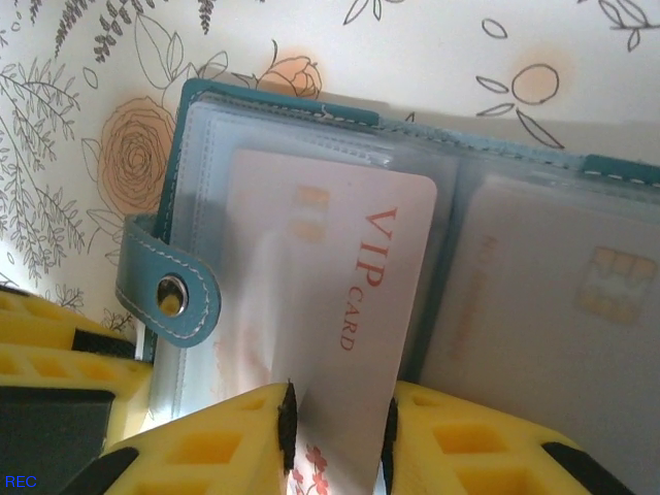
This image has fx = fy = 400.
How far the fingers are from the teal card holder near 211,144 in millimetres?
Looks like 72 millimetres.
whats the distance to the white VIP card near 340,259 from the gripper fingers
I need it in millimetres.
I'd put it at 33 millimetres.
